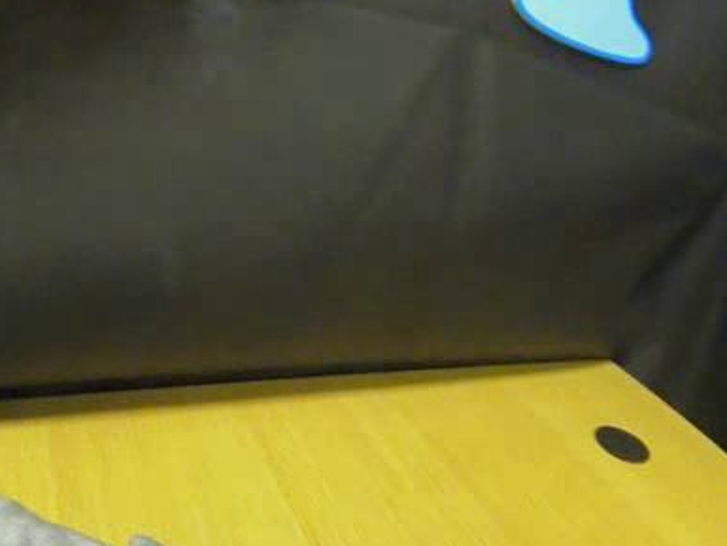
Seen from the camera, pixel (140, 74) lies at a depth of 29.7cm.
The picture puts pixel (78, 450) at a depth of 31.0cm.
The 3D distance between pixel (229, 214) and pixel (342, 121) comes to 9.2cm.
The depth of pixel (608, 435) is 47.2cm.
From the viewpoint of this photo, pixel (229, 214) is 34.5cm away.
Measured in 3D, the distance from pixel (121, 497) to pixel (669, 119) is 55.5cm.
From the lens, pixel (669, 119) is about 49.4cm away.
From the lens, pixel (121, 497) is about 28.3cm away.
